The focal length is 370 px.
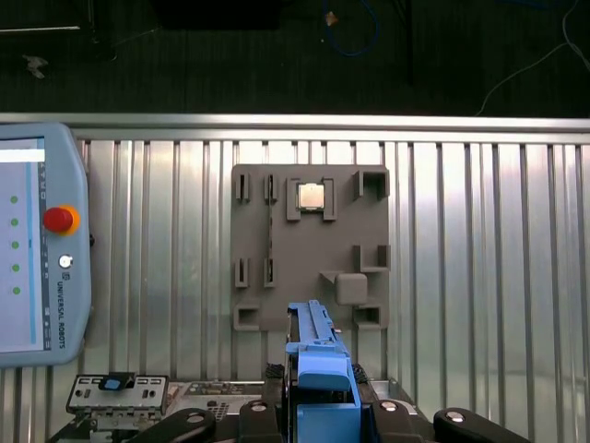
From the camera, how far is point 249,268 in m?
0.473

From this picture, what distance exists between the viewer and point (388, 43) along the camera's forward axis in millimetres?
1360

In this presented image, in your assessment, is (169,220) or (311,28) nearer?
(169,220)

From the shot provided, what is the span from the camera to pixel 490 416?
482mm

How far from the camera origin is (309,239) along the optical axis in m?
0.478

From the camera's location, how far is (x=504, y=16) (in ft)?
4.544

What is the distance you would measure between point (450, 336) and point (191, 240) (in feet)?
1.210

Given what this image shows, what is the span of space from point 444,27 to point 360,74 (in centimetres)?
37.8

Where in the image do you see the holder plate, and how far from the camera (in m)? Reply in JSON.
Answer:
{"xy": [309, 250], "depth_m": 0.477}

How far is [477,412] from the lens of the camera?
48.2 cm

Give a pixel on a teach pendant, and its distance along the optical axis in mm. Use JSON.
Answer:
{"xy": [37, 250], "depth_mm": 438}

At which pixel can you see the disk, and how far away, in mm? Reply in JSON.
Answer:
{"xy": [318, 365], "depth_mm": 120}

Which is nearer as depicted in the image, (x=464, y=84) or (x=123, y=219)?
(x=123, y=219)

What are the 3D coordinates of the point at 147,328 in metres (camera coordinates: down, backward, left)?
(0.133, -0.473, 0.193)

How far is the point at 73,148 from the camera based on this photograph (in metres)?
0.443

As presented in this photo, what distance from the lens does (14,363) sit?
1.414 feet

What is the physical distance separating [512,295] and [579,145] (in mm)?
233

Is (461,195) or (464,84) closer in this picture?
(461,195)

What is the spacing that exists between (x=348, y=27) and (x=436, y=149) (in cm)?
106.8

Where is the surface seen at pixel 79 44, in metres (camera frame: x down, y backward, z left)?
(-0.664, -1.324, 0.791)
